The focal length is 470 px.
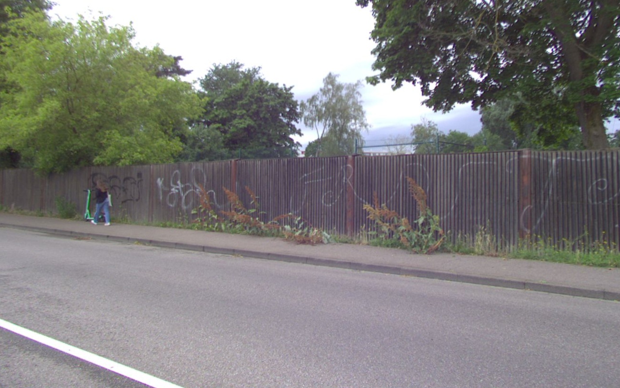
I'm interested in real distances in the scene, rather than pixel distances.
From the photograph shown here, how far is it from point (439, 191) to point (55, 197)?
1674cm

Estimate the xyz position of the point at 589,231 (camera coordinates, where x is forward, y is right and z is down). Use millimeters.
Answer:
(8674, 5075, 657)

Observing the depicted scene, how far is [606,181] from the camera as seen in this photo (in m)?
8.45

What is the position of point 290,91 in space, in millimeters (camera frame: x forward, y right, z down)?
(69472, -2923, -14805)

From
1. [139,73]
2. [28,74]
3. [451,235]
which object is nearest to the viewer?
[451,235]

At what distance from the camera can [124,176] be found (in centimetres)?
1722

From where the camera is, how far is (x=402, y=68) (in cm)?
1670

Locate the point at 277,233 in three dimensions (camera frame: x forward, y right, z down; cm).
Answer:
(1211, -83, 98)

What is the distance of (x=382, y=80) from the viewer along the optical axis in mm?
16954

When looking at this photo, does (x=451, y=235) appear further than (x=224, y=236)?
No

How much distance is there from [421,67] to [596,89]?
608 centimetres

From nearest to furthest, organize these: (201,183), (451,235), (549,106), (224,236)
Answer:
(451,235) → (224,236) → (201,183) → (549,106)

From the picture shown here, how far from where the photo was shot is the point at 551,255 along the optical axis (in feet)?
29.2

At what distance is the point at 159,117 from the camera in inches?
864

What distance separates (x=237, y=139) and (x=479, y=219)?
6347 cm

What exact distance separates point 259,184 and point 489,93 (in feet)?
31.2

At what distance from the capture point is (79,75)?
2030 centimetres

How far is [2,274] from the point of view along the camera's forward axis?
7.87 m

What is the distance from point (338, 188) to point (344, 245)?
1539 millimetres

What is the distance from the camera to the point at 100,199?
15793 millimetres

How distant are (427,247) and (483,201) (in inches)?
57.7

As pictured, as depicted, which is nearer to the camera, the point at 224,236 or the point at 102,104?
the point at 224,236

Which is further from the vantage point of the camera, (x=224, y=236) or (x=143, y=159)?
(x=143, y=159)
